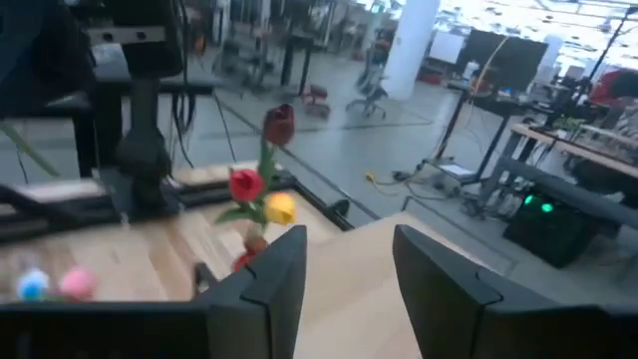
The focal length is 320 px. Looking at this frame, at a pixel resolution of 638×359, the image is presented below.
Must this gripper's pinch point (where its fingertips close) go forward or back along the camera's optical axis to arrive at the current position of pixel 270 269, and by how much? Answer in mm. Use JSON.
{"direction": "back", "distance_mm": 38}

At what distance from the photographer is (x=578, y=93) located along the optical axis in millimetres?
2772

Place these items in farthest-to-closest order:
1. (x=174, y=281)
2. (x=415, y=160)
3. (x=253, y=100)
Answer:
(x=253, y=100) > (x=415, y=160) > (x=174, y=281)

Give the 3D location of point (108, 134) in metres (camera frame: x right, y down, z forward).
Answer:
(-0.680, -0.151, 1.031)

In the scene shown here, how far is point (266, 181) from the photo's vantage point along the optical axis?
0.362m

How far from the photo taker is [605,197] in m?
2.476

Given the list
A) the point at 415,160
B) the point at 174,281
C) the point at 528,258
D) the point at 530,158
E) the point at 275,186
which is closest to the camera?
the point at 174,281

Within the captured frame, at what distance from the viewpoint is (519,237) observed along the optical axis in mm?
2630

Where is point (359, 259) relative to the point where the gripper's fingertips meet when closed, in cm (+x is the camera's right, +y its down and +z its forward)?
(4.6, 9.3, 34.9)

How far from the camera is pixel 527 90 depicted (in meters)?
2.791

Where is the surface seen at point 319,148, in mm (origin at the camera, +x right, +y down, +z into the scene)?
(-3, -361, 3547)

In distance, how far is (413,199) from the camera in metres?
2.938

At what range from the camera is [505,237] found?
2696mm

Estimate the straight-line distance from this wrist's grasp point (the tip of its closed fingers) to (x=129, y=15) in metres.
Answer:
0.213

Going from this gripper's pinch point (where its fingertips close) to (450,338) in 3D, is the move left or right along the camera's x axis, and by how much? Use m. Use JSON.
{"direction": "right", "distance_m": 0.018}

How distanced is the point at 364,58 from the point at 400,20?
2.355ft

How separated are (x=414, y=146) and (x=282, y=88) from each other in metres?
2.262

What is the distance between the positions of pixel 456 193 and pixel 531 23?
221.5 cm

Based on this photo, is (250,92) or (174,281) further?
(250,92)

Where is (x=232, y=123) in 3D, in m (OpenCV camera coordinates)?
(-0.973, -0.648, 3.614)

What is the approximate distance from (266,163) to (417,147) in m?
4.145

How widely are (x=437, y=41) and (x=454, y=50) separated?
1.029ft

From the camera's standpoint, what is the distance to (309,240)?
71.2cm

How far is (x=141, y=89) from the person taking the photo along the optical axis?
0.575 m

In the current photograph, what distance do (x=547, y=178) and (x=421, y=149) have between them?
69.83 inches

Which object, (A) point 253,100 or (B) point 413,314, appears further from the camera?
(A) point 253,100

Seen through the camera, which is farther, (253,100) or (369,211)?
(253,100)
